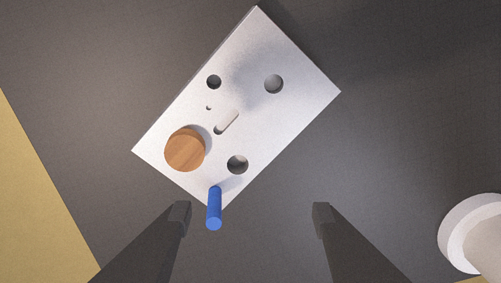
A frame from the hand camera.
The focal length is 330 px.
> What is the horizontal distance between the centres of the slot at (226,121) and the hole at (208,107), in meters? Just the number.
0.017
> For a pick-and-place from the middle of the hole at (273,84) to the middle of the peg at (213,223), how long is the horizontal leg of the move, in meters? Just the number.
0.101
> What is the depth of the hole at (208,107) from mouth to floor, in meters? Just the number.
0.003
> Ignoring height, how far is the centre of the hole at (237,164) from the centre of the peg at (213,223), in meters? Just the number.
0.031
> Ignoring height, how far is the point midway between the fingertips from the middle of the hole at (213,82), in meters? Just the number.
0.049
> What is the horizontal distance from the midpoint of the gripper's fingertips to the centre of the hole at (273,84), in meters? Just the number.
0.049
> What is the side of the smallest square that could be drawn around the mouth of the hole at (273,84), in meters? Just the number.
0.015
